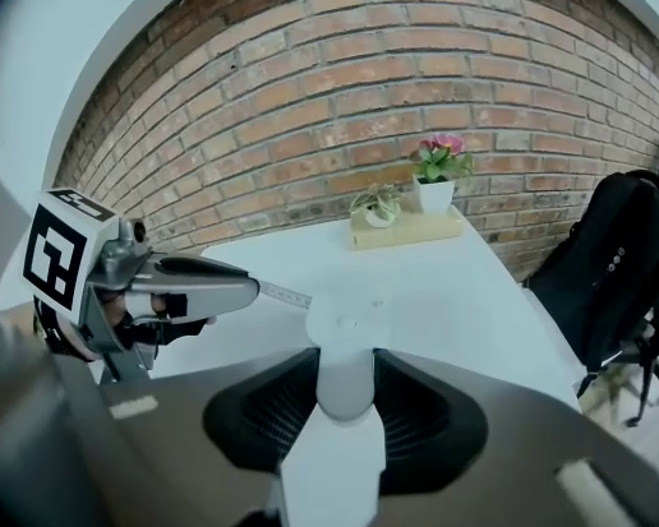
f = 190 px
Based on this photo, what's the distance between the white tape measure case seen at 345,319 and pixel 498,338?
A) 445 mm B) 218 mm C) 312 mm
B
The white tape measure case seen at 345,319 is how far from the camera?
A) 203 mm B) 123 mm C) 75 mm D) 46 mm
B
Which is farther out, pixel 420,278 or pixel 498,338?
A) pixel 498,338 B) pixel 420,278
B
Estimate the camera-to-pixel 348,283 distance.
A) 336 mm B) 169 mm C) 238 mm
A
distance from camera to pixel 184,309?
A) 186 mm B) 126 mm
B
